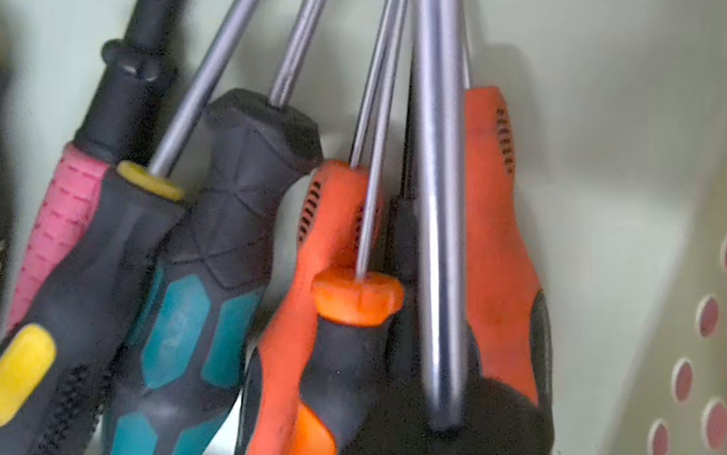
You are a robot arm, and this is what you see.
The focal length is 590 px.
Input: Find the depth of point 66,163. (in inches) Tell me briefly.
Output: Somewhere near 5.8 inches.
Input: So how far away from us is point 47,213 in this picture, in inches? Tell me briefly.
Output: It's roughly 5.9 inches from the lens.
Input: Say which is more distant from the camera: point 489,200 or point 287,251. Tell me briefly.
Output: Looks like point 287,251.
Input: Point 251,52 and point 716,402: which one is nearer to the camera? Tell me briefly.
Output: Point 716,402 is closer.
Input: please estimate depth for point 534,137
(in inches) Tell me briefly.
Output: The depth is 5.5 inches.
